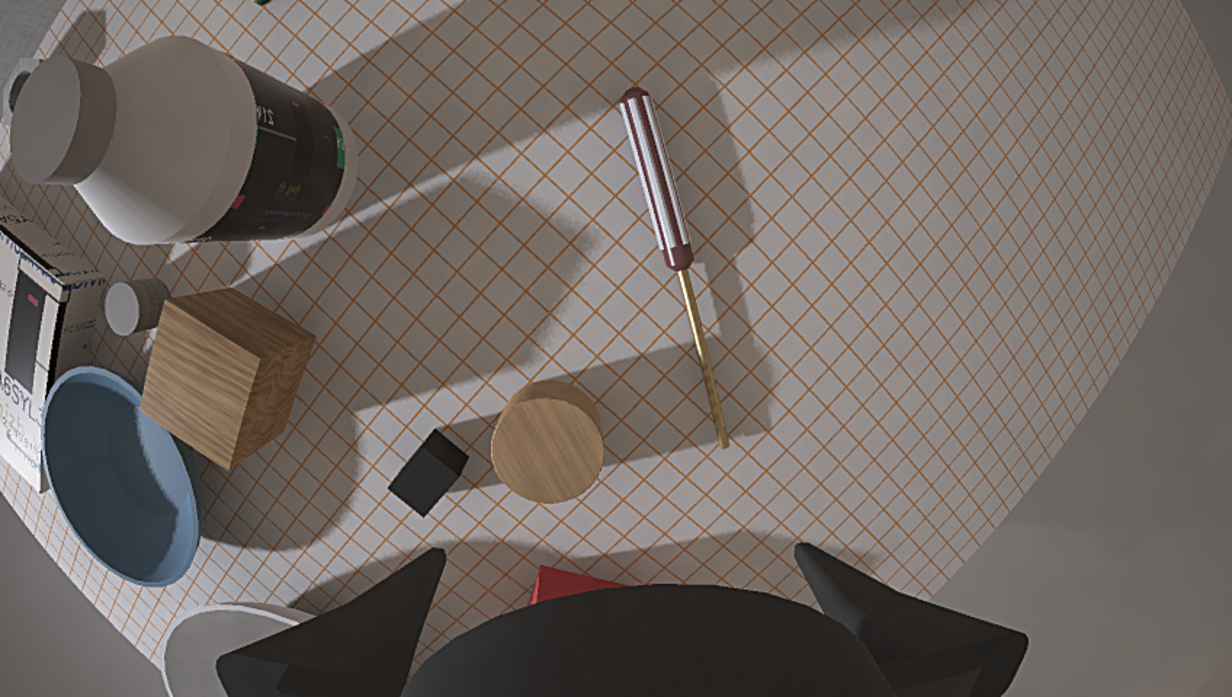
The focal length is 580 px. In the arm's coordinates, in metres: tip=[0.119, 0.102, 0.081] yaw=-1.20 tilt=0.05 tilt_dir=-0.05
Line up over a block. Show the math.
Block: at (429, 474)
Going straight down, the gripper lands at: (600, 401)
Gap right in the picture ≈ -0.070 m
Gap up in the picture ≈ -0.024 m
Picture right, in the arm's axes = (cos(yaw), sin(yaw)) = (cos(-1.20), sin(-1.20)) = (0.362, -0.932)
Picture up, in the arm's axes = (-sin(yaw), cos(yaw)) = (0.932, 0.362)
Move = gap right × picture right + gap up × picture up = -0.070 × (0.362, -0.932) + (-0.024) × (0.932, 0.362) = (-0.048, 0.057) m
Goal = tip + move = (0.119, 0.102) + (-0.048, 0.057) = (0.071, 0.159) m
Distance to move = √((-0.048)² + 0.057²) = 0.075 m
Lined up already (within 0.02 m)? 0.075 ≥ 0.02, so no
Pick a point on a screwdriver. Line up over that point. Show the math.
Screwdriver: at (669, 225)
Going straight down, the gripper lands at: (600, 401)
Gap right in the picture ≈ 0.026 m
Gap up in the picture ≈ 0.072 m
Picture right, in the arm's axes = (cos(yaw), sin(yaw)) = (cos(-1.20), sin(-1.20)) = (0.362, -0.932)
Picture up, in the arm's axes = (-sin(yaw), cos(yaw)) = (0.932, 0.362)
Move = gap right × picture right + gap up × picture up = 0.026 × (0.362, -0.932) + 0.072 × (0.932, 0.362) = (0.077, 0.002) m
Goal = tip + move = (0.119, 0.102) + (0.077, 0.002) = (0.196, 0.104) m
Distance to move = √(0.077² + 0.002²) = 0.077 m
Lined up already (within 0.02 m)? 0.077 ≥ 0.02, so no
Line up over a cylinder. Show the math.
Cylinder: at (548, 443)
Going straight down, the gripper lands at: (600, 401)
Gap right in the picture ≈ -0.021 m
Gap up in the picture ≈ -0.009 m
Picture right, in the arm's axes = (cos(yaw), sin(yaw)) = (cos(-1.20), sin(-1.20)) = (0.362, -0.932)
Picture up, in the arm's axes = (-sin(yaw), cos(yaw)) = (0.932, 0.362)
Move = gap right × picture right + gap up × picture up = -0.021 × (0.362, -0.932) + (-0.009) × (0.932, 0.362) = (-0.016, 0.016) m
Goal = tip + move = (0.119, 0.102) + (-0.016, 0.016) = (0.103, 0.118) m
Distance to move = √((-0.016)² + 0.016²) = 0.023 m
Lined up already (within 0.02 m)? 0.023 ≥ 0.02, so no
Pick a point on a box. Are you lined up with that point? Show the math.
Box: at (38, 331)
Going straight down, the gripper lands at: (600, 401)
Gap right in the picture ≈ -0.284 m
Gap up in the picture ≈ 0.039 m
Picture right, in the arm's axes = (cos(yaw), sin(yaw)) = (cos(-1.20), sin(-1.20)) = (0.362, -0.932)
Picture up, in the arm's axes = (-sin(yaw), cos(yaw)) = (0.932, 0.362)
Move = gap right × picture right + gap up × picture up = -0.284 × (0.362, -0.932) + 0.039 × (0.932, 0.362) = (-0.066, 0.279) m
Goal = tip + move = (0.119, 0.102) + (-0.066, 0.279) = (0.053, 0.381) m
Distance to move = √((-0.066)² + 0.279²) = 0.287 m
Lined up (within 0.02 m)? 0.287 ≥ 0.02, so no
